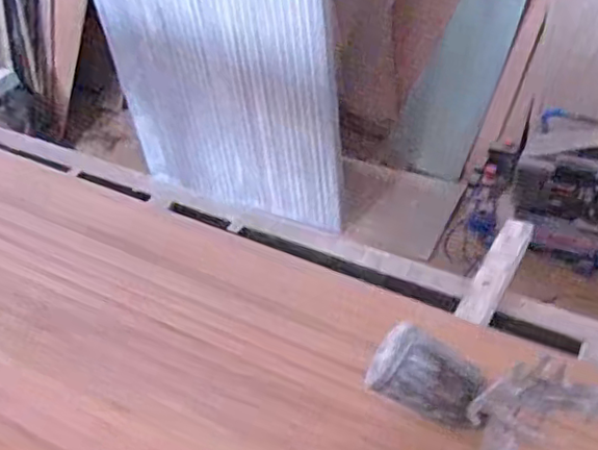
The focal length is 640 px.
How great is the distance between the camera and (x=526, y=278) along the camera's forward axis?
1650 millimetres

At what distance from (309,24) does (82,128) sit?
1306 mm

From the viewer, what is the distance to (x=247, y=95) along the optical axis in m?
1.91

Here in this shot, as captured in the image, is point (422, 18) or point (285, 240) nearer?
point (285, 240)

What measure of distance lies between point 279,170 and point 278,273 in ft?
3.82

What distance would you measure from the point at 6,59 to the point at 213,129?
106.8 cm

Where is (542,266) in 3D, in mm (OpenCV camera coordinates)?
(656, 110, 1635)

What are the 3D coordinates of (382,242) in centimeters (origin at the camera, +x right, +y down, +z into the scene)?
(26.5, 5.8, 196.9)

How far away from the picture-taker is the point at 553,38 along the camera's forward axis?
182.1 cm

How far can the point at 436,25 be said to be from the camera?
209.0 cm

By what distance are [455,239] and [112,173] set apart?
891 mm

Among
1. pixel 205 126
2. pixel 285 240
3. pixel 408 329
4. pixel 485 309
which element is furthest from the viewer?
pixel 205 126

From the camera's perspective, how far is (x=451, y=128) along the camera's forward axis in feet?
6.78

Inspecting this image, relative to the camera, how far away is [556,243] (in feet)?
5.27

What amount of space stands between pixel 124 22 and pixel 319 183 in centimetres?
70.9

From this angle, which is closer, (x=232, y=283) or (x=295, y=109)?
(x=232, y=283)

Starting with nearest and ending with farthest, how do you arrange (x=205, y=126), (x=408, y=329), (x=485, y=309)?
(x=408, y=329) → (x=485, y=309) → (x=205, y=126)

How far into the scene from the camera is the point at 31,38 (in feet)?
8.59

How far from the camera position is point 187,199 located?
1.11 metres

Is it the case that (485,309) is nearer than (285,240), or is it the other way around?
(485,309)

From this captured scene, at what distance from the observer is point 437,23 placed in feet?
6.83

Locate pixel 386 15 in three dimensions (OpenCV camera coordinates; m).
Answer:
(0.304, -0.688, 2.196)

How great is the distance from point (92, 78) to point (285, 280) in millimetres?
2057
